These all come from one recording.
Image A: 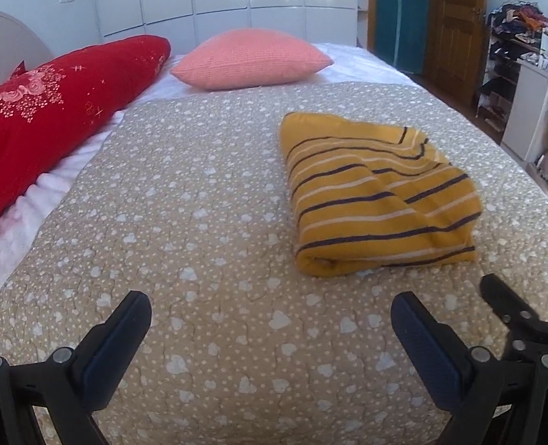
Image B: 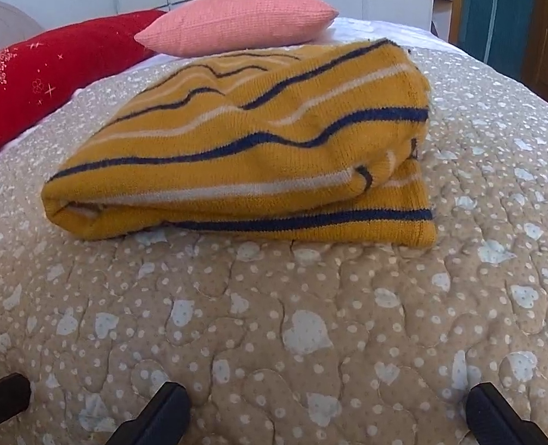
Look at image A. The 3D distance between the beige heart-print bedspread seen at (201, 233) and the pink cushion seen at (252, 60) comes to 0.535 m.
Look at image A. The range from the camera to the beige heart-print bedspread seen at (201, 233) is 0.320 m.
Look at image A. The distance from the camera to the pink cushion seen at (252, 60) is 0.641 m.
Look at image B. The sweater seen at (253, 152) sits 0.136 m from the camera.
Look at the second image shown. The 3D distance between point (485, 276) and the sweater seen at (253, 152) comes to 0.113 m.
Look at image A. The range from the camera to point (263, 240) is 0.309 m.
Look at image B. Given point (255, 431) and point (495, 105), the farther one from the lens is point (495, 105).
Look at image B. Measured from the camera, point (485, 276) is 0.123 m away.
